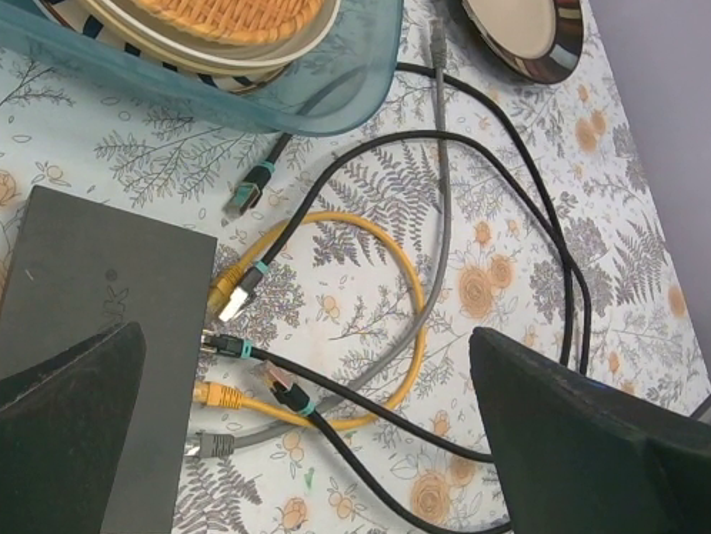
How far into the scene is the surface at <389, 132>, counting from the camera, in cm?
approximately 45.4 centimetres

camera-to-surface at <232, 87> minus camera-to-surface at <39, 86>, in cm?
approximately 5.0 centimetres

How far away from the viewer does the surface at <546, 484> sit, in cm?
approximately 10.5 centimetres

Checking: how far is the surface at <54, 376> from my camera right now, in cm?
approximately 9.9 centimetres

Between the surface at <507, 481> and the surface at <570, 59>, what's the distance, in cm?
approximately 58.2 centimetres

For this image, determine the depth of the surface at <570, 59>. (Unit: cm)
approximately 60.6 centimetres

